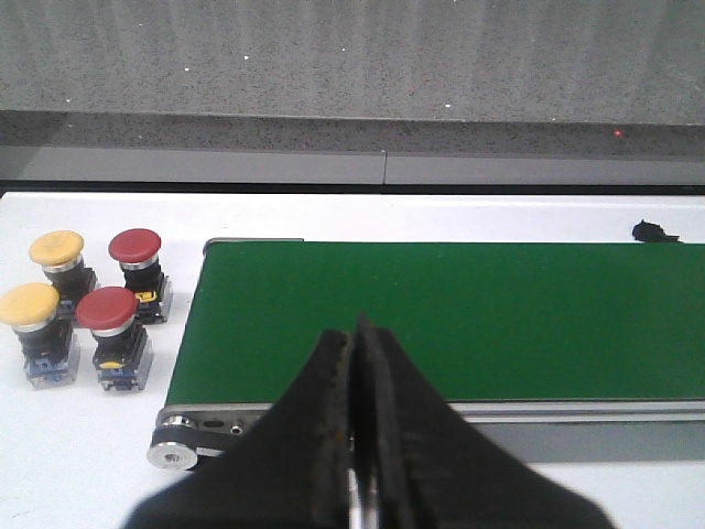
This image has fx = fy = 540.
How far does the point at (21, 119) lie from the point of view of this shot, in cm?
54
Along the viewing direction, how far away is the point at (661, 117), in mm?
571
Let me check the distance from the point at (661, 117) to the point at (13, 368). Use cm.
64
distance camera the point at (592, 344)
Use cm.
37
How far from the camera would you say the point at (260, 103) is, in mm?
565
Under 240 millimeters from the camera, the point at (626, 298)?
No.
